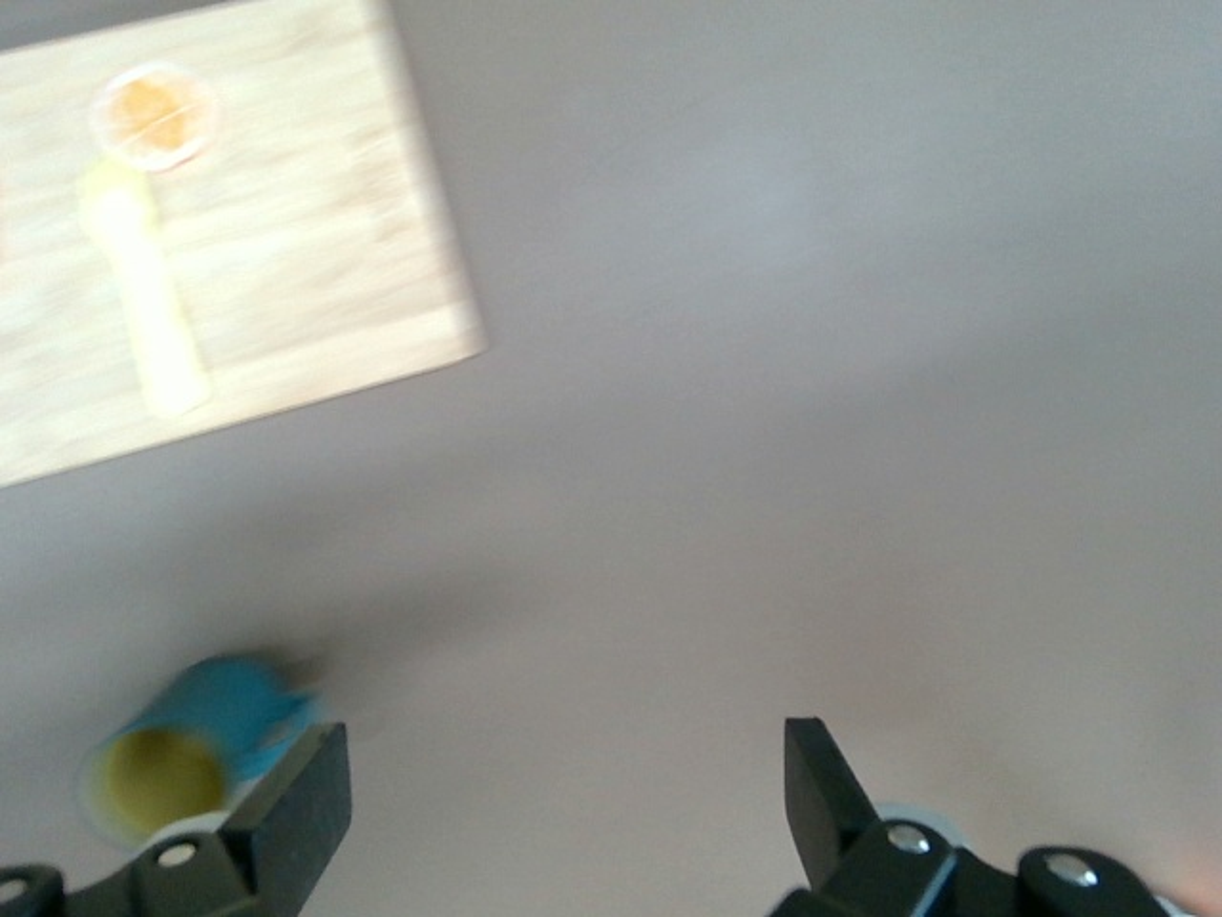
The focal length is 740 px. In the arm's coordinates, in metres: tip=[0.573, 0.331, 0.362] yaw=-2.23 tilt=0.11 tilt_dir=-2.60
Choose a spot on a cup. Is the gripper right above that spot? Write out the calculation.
Cup: at (193, 747)
Going straight down, the gripper lands at: (544, 469)
Gap right in the image ≈ -0.202 m
Gap up in the image ≈ -0.134 m
Image right, in the arm's axes = (cos(yaw), sin(yaw)) = (cos(-2.23), sin(-2.23)) = (-0.612, -0.790)
Image up, in the arm's axes = (-sin(yaw), cos(yaw)) = (0.790, -0.612)
Move = gap right * image right + gap up * image up = -0.202 * (-0.612, -0.790) + (-0.134) * (0.790, -0.612) = (0.018, 0.242) m
Target = tip + move = (0.573, 0.331) + (0.018, 0.242) = (0.591, 0.573) m
Length of the move = sqrt(0.018^2 + 0.242^2) = 0.243 m
Lined up (within 0.02 m)? 0.243 >= 0.02, so no
